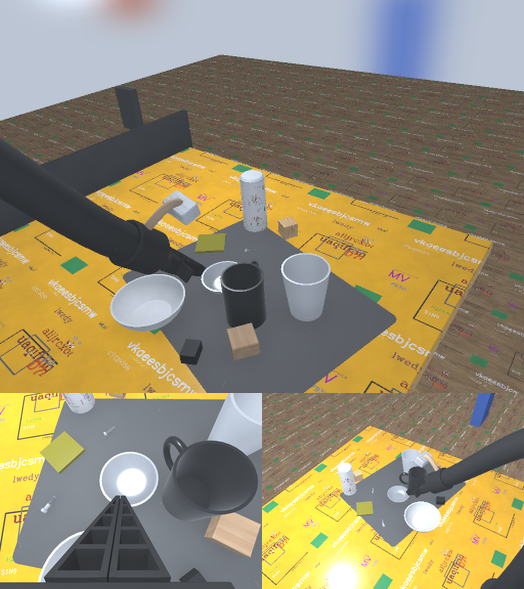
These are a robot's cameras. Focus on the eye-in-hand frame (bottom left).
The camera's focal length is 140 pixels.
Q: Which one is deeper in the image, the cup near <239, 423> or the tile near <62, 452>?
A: the tile
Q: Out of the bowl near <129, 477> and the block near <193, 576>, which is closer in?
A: the block
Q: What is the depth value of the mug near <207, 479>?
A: 7.5 in
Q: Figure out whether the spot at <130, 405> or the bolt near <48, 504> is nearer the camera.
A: the bolt near <48, 504>
